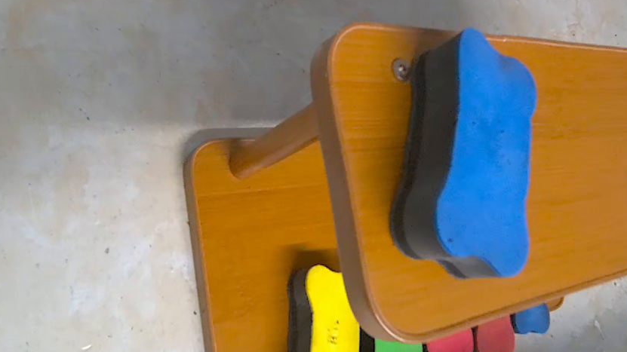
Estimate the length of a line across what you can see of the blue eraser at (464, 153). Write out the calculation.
Actual size ~ 4.0 cm
Edges: (406, 150), (530, 157)
Size in pixels = sqrt((530 - 406)**2 + (157 - 150)**2) = 124 px
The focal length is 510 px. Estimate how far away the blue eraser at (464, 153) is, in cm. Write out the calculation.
Distance from the camera = focal length * actual size / size in pixels = 510 * 4.0 / 124 = 16.5 cm
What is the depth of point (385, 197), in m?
0.158
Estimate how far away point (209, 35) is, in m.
0.310
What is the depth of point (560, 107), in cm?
21.6
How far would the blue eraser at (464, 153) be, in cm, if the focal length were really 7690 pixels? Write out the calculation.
Distance from the camera = focal length * actual size / size in pixels = 7690 * 4.0 / 124 = 248.1 cm
